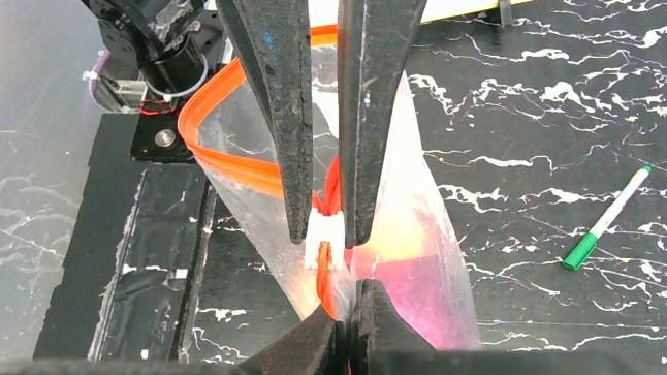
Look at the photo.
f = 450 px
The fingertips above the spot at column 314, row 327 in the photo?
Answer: Yes.
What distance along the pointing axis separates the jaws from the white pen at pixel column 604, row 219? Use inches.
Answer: In the pointing direction, the distance still to close between the jaws and the white pen at pixel column 604, row 219 is 7.7 inches.
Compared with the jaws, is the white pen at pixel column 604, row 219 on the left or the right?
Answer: Horizontally, the white pen at pixel column 604, row 219 is offset from the gripper to the right.
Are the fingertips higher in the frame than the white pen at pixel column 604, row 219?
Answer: No.
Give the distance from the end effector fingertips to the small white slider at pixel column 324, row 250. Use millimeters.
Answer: Right now, the small white slider at pixel column 324, row 250 is 42 millimeters from the gripper tips.
